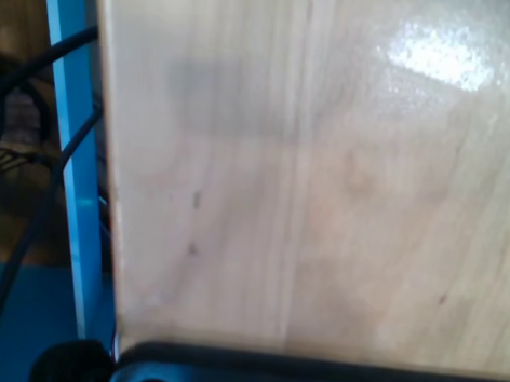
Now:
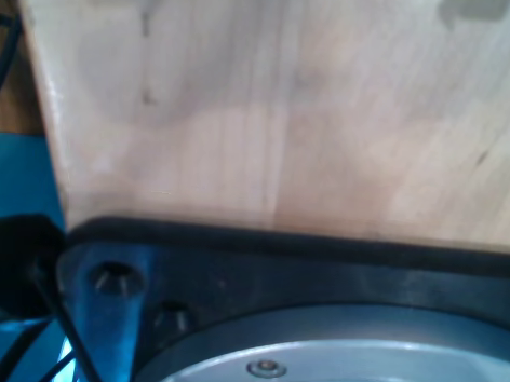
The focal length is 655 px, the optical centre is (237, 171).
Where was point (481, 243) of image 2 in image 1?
[450, 368]
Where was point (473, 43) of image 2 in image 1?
[426, 217]
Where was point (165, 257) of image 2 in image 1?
[198, 376]
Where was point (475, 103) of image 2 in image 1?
[432, 258]
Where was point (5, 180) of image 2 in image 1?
[18, 311]
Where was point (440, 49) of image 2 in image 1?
[402, 220]
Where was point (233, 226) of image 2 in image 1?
[253, 350]
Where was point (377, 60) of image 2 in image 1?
[359, 227]
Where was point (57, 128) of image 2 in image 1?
[123, 272]
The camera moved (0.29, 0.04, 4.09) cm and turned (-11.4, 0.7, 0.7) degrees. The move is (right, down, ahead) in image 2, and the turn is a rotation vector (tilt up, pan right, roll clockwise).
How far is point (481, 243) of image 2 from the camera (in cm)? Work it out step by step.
In image 1: (450, 368)
Lens distortion: small
With the camera's turn undone = (450, 368) rotated by (11.4, -0.7, -0.7) degrees = (435, 229)
Parallax in x = 435 - 481 = -46 px
Pixels from centre = 435 - 237 = 198 px
Depth = (focal length * move right - pixels from centre * move ahead) / parallax = (655 * 0.29 - 198 * 4.09) / (-46) = (189.95 - 809.82) / (-46) = -619.87 / (-46) = 13.5 cm
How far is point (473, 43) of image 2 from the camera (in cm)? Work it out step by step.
In image 1: (426, 217)
Lens distortion: small
With the camera's turn undone = (426, 217) rotated by (11.4, -0.7, -0.7) degrees = (418, 84)
Parallax in x = 418 - 473 = -55 px
Pixels from centre = 418 - 237 = 181 px
Depth = (focal length * move right - pixels from centre * move ahead) / parallax = (655 * 0.29 - 181 * 4.09) / (-55) = (189.95 - 740.29) / (-55) = -550.34 / (-55) = 10.0 cm
